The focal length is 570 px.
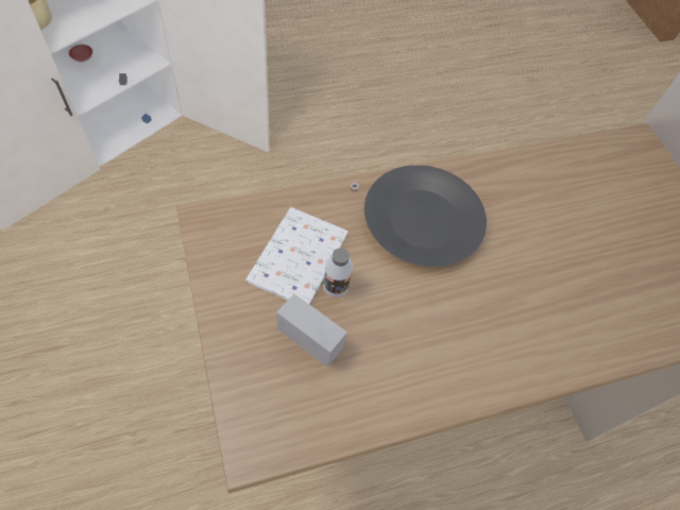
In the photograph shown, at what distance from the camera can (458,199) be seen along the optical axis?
120.4cm

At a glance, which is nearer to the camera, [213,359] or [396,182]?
[213,359]

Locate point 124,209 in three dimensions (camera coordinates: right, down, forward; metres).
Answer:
(-0.842, -0.177, 2.236)

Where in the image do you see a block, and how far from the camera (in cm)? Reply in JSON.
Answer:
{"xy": [310, 329], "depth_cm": 95.8}

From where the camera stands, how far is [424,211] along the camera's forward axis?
118.7 centimetres

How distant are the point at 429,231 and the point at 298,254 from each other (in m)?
0.275

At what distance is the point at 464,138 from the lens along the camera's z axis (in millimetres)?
2581

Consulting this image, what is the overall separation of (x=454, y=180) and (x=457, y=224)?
10.5cm

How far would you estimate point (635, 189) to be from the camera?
1.272 metres

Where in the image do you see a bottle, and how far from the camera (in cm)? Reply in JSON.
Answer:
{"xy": [338, 273], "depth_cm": 100.0}

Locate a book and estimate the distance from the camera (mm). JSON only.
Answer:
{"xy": [296, 256], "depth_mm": 1100}

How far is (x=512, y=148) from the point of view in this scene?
1.305 m

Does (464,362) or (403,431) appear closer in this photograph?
(403,431)

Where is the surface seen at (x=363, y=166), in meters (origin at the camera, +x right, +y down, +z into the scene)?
(0.102, -0.380, 2.449)

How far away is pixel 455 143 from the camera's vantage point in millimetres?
2559

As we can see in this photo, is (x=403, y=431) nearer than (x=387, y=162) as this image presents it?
Yes

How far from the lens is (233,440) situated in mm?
924

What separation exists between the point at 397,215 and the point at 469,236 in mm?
150

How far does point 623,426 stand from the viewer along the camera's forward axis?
195.3cm

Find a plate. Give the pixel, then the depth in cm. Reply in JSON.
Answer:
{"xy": [425, 216], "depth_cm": 118.1}

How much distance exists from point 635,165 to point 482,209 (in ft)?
1.379
